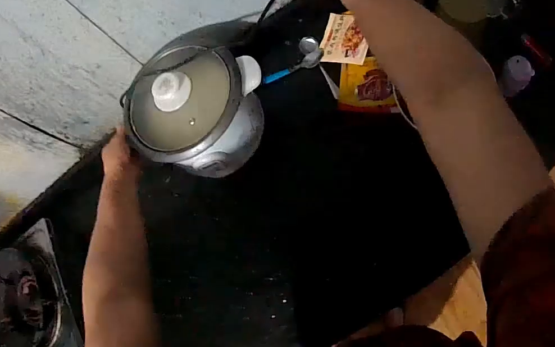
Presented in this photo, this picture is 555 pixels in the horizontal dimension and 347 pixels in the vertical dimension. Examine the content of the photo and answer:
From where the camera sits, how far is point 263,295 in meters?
0.562

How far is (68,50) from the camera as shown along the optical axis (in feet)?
1.470

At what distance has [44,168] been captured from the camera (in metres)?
0.639

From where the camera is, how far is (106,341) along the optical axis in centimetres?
26.5

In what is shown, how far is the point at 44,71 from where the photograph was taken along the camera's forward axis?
448mm

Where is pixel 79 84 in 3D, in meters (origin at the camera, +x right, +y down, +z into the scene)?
(-0.343, -0.148, 0.516)

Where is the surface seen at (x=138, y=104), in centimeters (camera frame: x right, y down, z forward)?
(-21.6, -10.5, 50.2)

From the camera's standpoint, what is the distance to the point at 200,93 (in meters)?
0.472

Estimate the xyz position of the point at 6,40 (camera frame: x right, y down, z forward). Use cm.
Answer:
(-38.9, -18.0, 35.9)

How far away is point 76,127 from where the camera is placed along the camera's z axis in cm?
59.5

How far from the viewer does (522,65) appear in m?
0.450

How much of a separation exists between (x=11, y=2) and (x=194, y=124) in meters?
0.319

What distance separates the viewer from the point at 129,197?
16.84 inches
